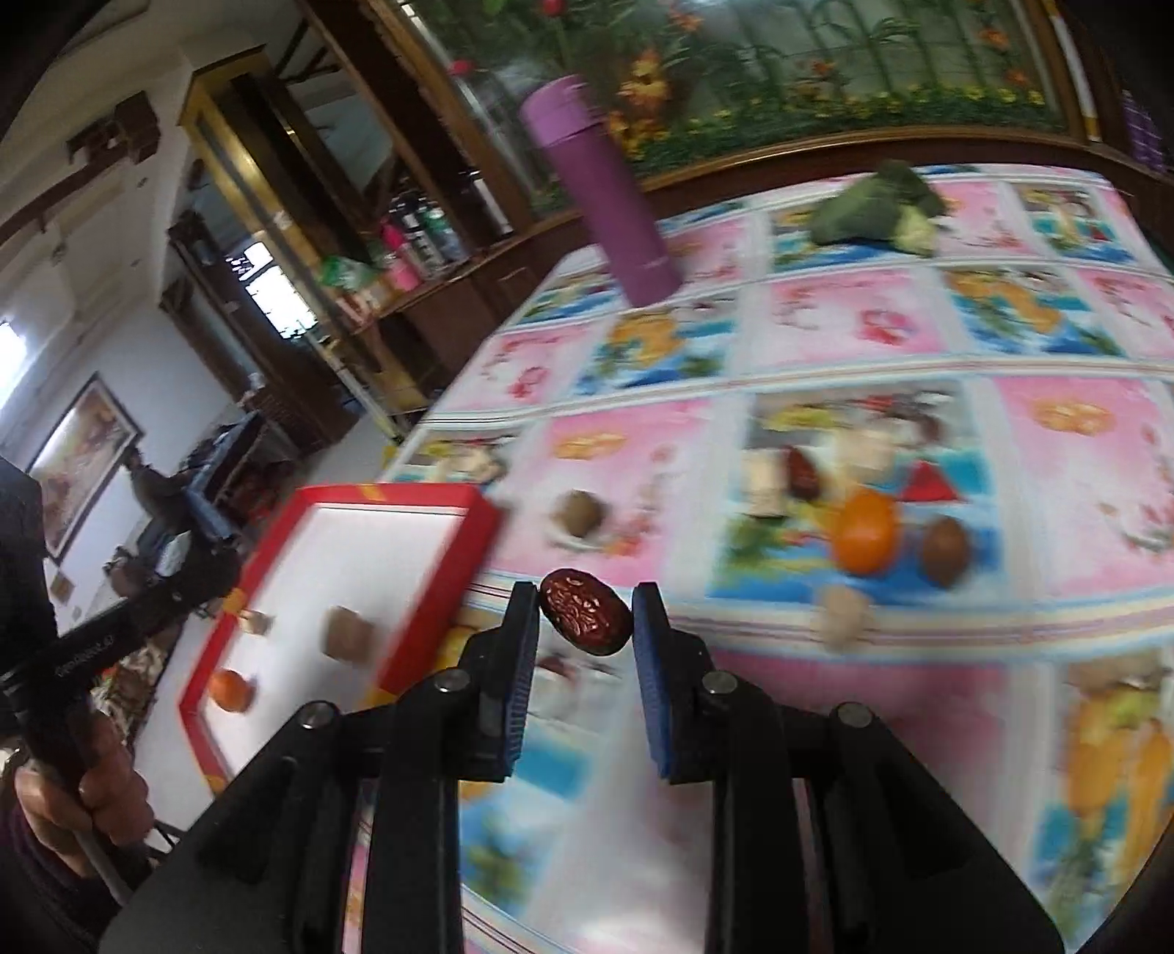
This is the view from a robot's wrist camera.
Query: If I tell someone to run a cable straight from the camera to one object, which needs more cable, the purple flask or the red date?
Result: The purple flask.
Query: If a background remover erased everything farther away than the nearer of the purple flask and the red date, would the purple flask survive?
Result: No.
